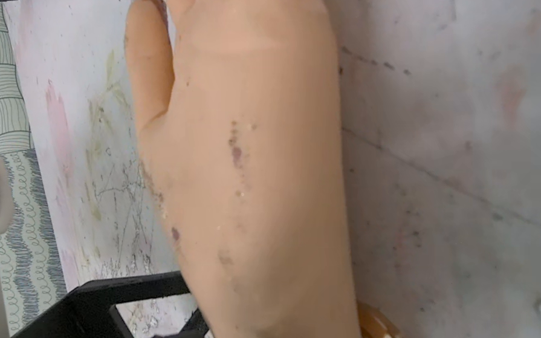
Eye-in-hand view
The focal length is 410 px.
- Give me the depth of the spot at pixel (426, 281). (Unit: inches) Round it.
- 4 inches
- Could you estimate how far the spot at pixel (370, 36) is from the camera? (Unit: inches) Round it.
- 4 inches
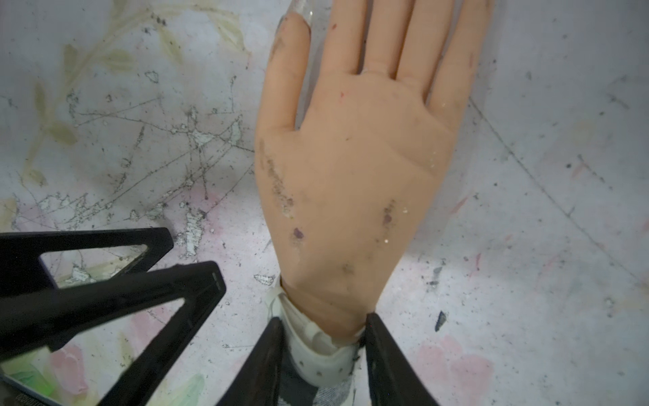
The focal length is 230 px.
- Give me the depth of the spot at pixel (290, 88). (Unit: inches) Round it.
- 4 inches
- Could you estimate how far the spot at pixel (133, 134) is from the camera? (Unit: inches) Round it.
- 6 inches
